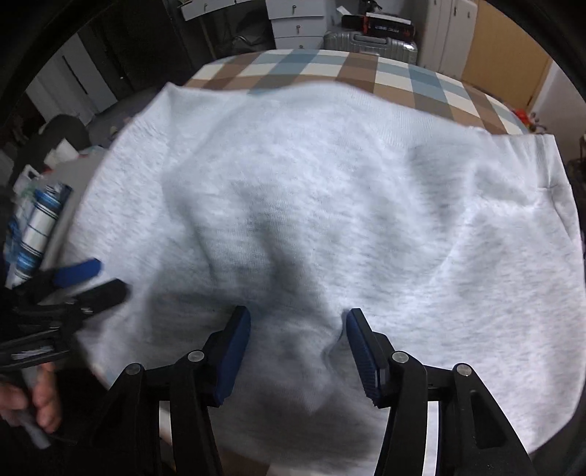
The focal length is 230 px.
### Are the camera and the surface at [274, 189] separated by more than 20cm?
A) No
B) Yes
A

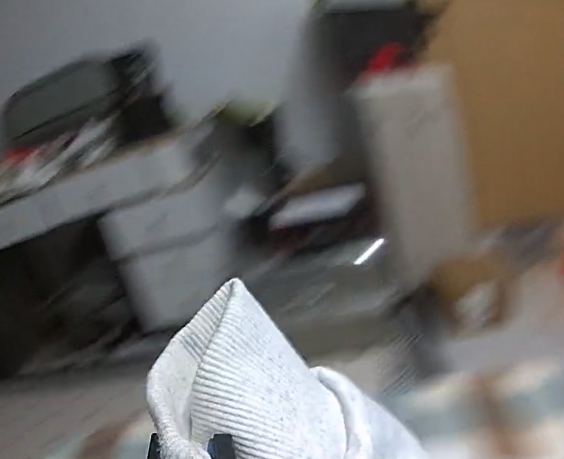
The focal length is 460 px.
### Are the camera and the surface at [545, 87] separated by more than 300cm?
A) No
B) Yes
A

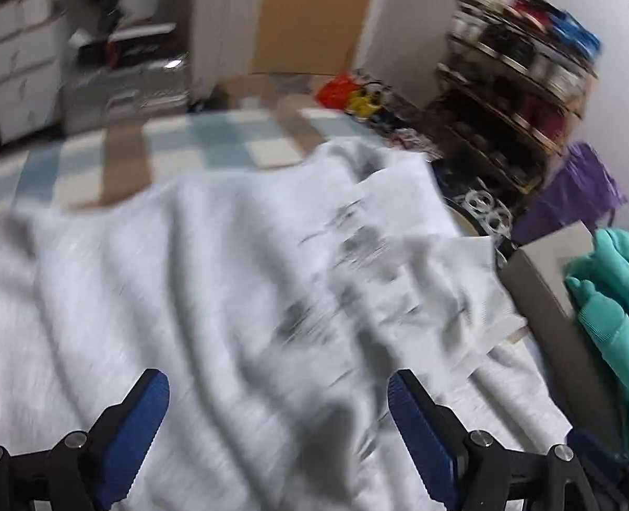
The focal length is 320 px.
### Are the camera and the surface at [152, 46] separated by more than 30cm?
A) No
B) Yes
B

